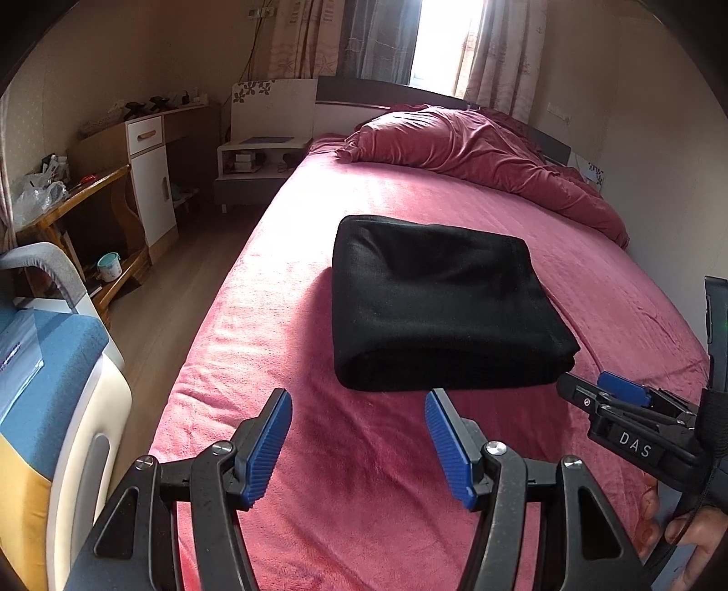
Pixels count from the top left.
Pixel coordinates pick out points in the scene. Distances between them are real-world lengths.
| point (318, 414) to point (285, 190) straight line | 58.3 cm |
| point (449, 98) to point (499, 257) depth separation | 90.2 cm |
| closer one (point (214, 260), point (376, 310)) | point (376, 310) |
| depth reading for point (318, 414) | 22.6 cm |
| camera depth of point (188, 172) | 144.7 cm |
